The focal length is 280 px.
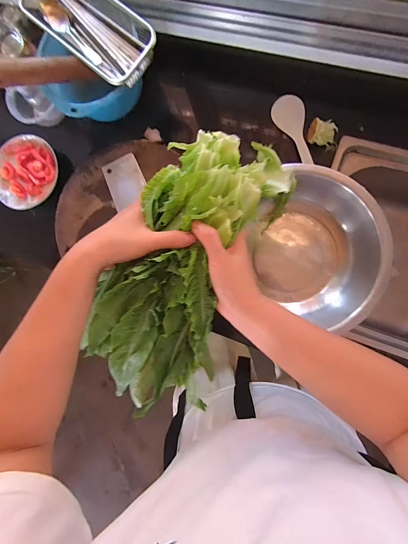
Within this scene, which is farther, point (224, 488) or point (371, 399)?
point (371, 399)

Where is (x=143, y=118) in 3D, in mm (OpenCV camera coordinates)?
(-160, -403, 723)

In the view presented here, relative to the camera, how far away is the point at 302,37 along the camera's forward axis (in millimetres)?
529

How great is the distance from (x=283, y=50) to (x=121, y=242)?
0.55 metres

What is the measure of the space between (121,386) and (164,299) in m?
0.15

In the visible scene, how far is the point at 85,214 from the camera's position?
0.62m

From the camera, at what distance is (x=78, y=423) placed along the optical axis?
138.4 cm

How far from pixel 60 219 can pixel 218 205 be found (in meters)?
0.46

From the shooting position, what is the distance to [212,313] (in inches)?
13.77

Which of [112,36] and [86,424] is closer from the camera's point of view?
[112,36]

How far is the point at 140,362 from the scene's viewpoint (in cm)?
35.6

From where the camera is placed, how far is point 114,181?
608mm

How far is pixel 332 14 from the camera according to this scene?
1.592 feet

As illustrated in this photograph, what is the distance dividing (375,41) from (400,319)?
0.66m

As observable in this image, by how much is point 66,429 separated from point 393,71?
1.75 metres

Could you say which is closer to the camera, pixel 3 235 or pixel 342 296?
pixel 342 296

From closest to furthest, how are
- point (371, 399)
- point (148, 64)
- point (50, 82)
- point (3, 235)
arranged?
1. point (371, 399)
2. point (148, 64)
3. point (50, 82)
4. point (3, 235)

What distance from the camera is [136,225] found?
0.33 m

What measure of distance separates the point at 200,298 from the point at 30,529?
245mm

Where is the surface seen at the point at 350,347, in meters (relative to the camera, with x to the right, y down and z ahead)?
(0.156, 0.080, 0.294)

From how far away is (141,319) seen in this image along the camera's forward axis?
14.04 inches

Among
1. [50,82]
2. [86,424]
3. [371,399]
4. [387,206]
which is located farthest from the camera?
[86,424]

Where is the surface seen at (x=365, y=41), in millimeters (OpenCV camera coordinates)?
(290, -414, 494)
